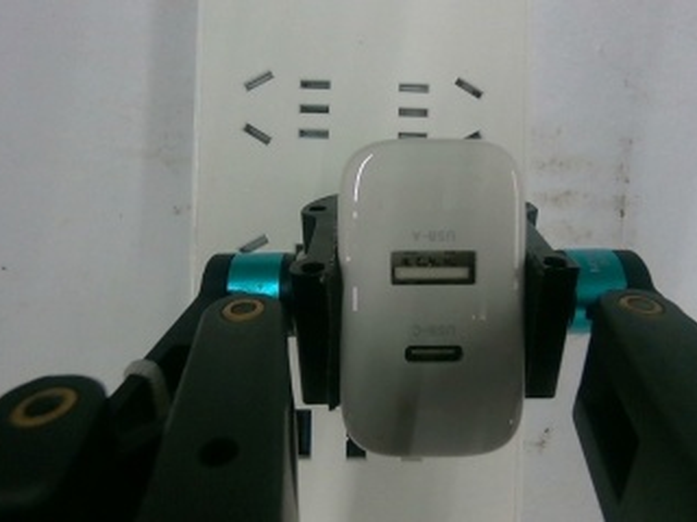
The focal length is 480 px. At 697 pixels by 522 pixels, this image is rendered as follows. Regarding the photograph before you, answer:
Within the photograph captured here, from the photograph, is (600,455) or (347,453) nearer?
(600,455)

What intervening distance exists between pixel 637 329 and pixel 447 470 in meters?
0.07

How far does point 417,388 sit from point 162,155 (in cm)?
11.0

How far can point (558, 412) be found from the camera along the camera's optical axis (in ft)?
0.49

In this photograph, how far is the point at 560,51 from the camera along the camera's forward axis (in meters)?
0.15

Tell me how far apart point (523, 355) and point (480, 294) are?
0.01 m

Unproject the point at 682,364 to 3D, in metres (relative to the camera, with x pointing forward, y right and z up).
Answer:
(0.061, 0.045, -0.014)

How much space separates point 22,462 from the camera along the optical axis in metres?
0.05

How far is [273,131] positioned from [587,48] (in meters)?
0.11

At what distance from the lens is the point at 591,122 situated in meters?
0.15

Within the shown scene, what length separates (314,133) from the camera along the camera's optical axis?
0.12 metres

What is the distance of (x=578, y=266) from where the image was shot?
8.1 cm

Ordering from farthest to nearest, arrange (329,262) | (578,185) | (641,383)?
(578,185) > (329,262) > (641,383)

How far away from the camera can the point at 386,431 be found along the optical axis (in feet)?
0.30

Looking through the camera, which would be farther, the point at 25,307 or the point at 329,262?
the point at 25,307

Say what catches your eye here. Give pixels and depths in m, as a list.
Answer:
- white USB charger (430,327): 0.090 m
- strip (362,66): 0.121 m

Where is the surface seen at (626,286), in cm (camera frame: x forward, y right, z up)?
(8.8, 5.3, -0.5)

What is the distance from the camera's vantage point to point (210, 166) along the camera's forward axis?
0.399 feet
